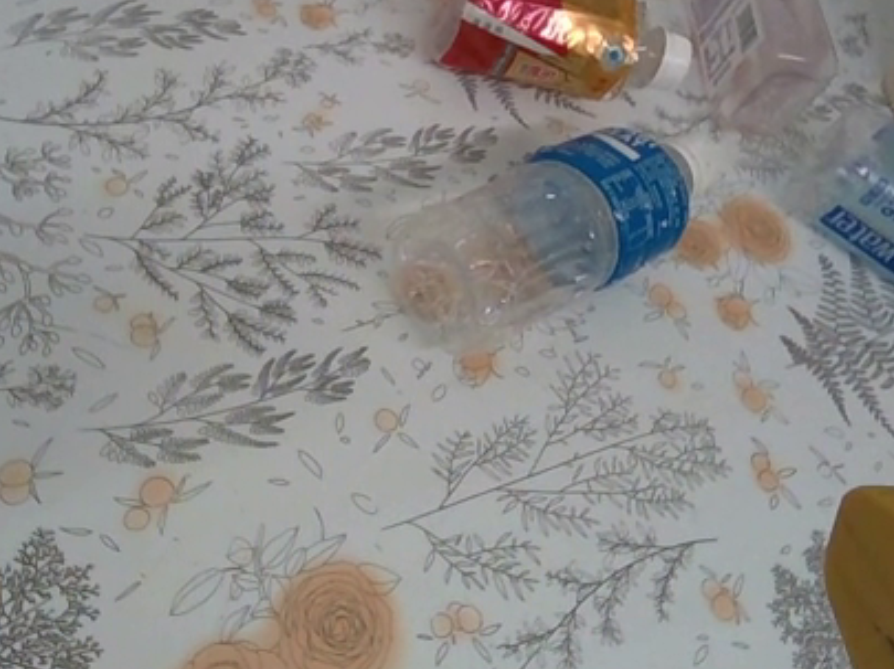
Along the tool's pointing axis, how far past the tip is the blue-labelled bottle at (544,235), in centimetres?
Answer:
24.5 cm
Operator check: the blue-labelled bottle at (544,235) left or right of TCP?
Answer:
right
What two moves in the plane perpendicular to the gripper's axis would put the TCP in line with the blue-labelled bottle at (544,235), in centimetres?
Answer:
right by 5.8 cm / down by 8.7 cm
